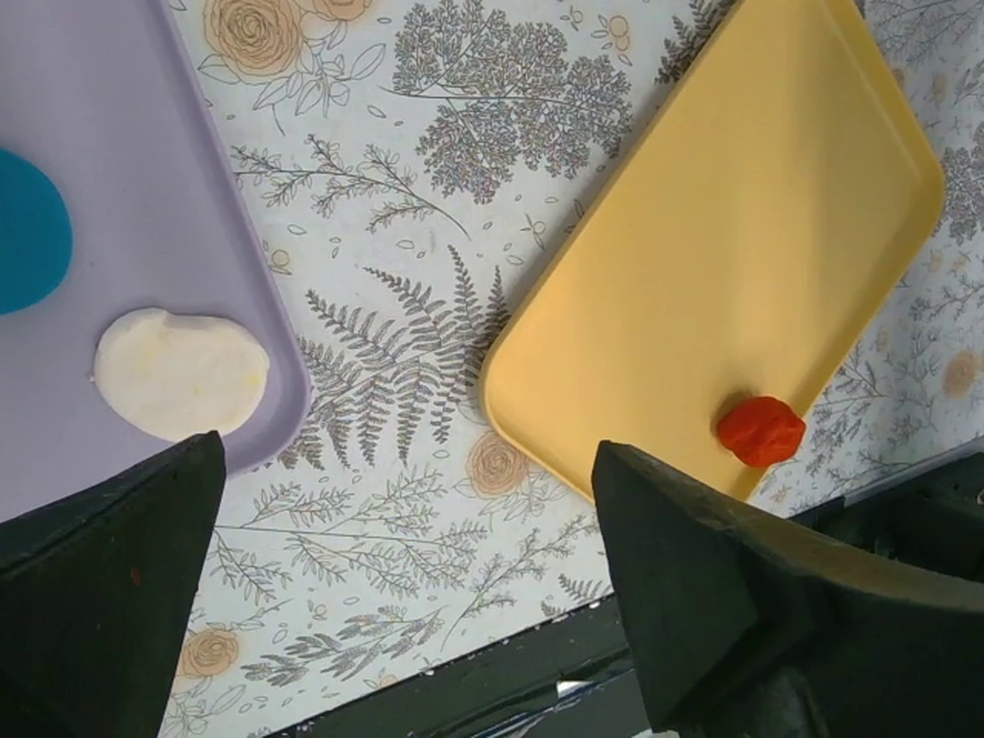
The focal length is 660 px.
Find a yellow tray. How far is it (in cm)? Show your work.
Pixel: (737, 254)
Endpoints: (574, 486), (880, 53)
Size in pixels = √((880 - 574)² + (486 - 53)²) = 530 px
Physical size ≈ 30.9 cm
Depth = focal length × physical size / size in pixels = 660 × 30.9 / 530 = 38.5 cm
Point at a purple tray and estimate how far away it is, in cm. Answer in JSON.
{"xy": [48, 77], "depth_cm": 23.8}
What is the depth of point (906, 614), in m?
0.056
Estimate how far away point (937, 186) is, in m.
0.425
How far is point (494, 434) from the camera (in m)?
0.355
